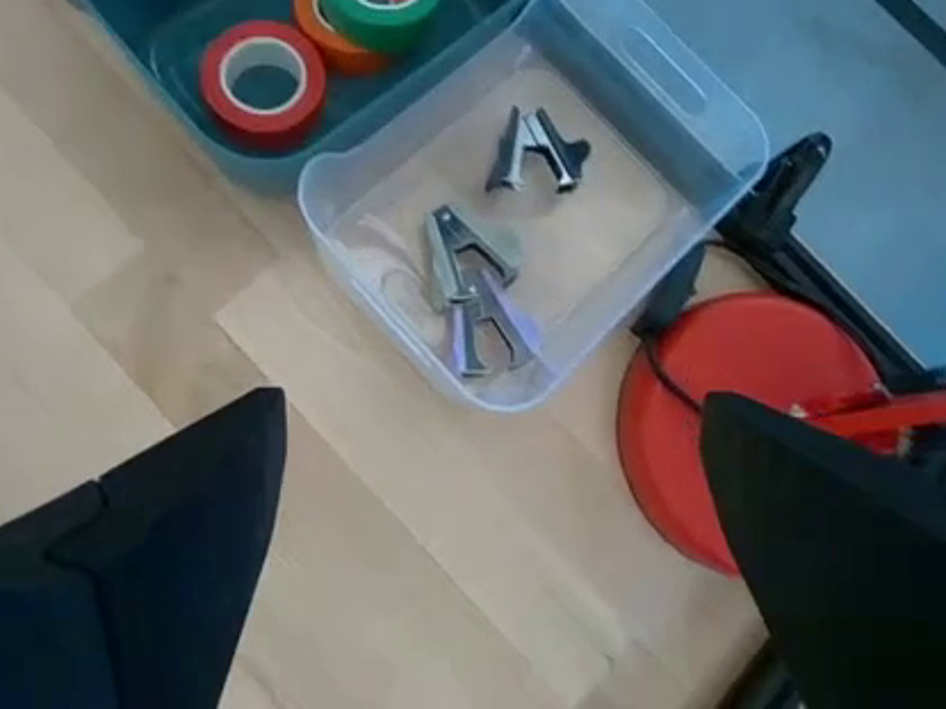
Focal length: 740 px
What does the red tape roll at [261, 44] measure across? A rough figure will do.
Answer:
~3 in
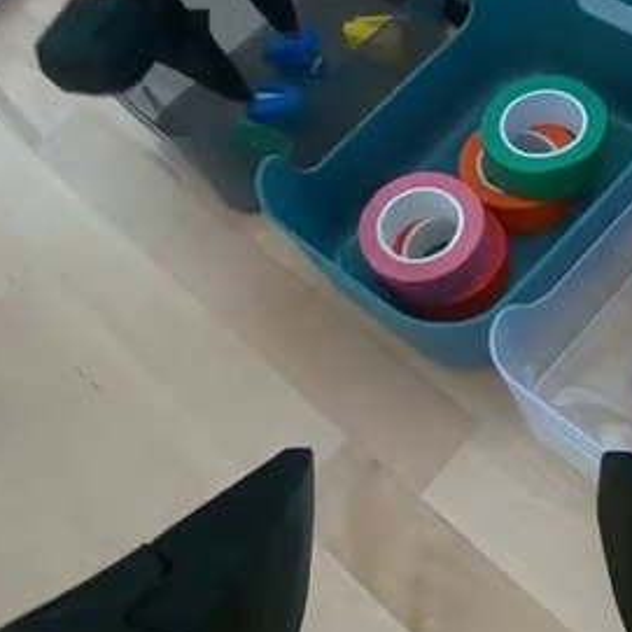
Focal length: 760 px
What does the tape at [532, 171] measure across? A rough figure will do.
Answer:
~2 in
